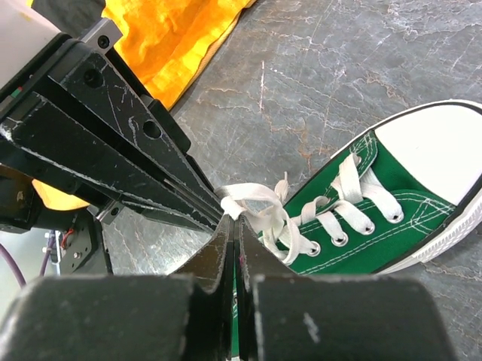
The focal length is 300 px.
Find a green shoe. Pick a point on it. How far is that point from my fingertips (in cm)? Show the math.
Where the fingertips would meet: pixel (235, 222), depth: about 14.9 cm
Green shoe: pixel (395, 198), depth: about 16.7 cm
Ahead = object depth - fingertip depth = 16.7 - 14.9 = 1.8 cm
Right of the fingertips: about 9.1 cm
Down from the fingertips: about -1.0 cm
Straight-line distance = sqrt(ahead^2 + right^2 + down^2) = sqrt(1.8^2 + 9.1^2 + (-1.0)^2) = 9.3 cm
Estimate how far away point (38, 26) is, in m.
0.12
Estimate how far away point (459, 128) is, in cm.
16.6
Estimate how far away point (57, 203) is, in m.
0.43
